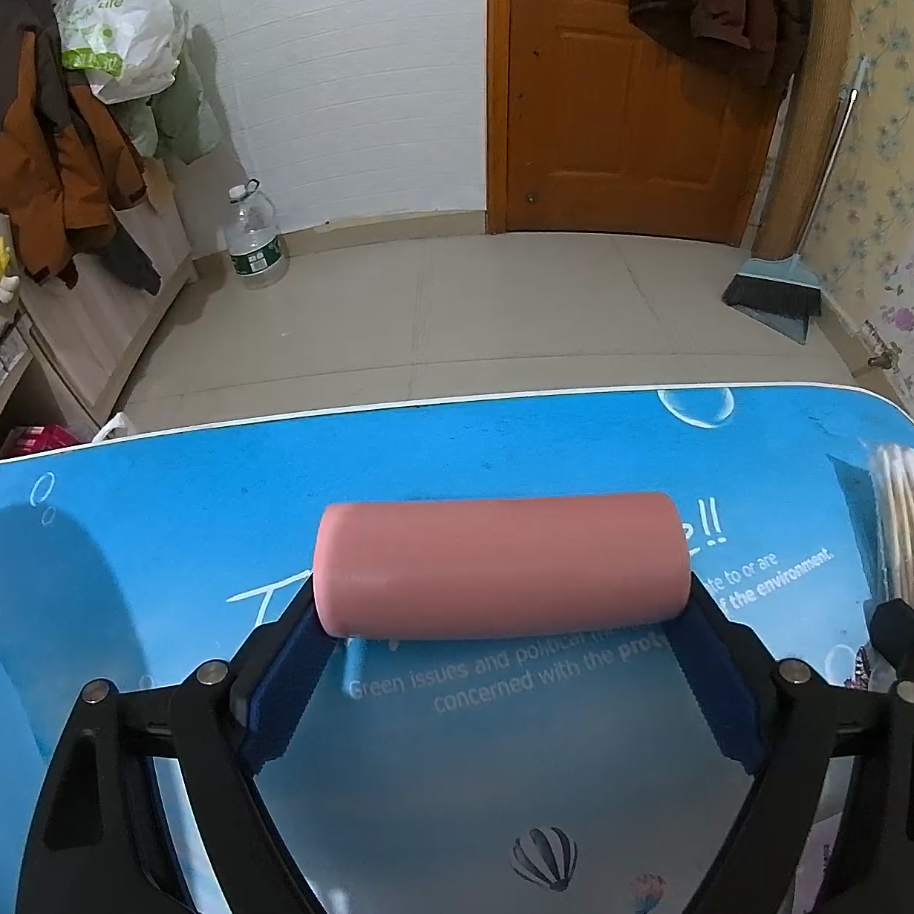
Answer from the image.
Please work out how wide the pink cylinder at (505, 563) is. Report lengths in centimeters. 3 centimeters or so.
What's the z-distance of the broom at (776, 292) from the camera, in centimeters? Roughly 105 centimeters.
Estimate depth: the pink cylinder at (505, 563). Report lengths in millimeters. Approximately 93 millimeters.
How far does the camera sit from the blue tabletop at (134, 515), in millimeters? It's roughly 131 millimeters from the lens.
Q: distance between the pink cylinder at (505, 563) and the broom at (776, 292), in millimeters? My estimate is 1314 millimeters.
